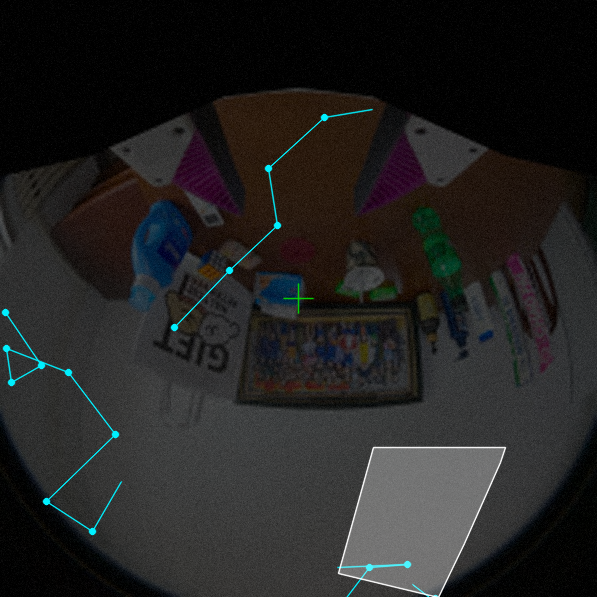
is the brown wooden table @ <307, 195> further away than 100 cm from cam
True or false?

False

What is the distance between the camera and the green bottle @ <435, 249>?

36.8 cm

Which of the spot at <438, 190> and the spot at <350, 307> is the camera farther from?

The spot at <350, 307>

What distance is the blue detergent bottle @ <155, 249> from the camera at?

41.1 cm

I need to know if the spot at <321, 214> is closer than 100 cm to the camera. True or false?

True

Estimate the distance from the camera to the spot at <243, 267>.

66.0 cm

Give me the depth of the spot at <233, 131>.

32.1 cm

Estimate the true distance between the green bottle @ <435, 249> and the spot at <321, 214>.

25.4 cm

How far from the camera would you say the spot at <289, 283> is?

65.9 cm

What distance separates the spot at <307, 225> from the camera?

51.7 cm

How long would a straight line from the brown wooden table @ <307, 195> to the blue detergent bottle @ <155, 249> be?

33.5 cm

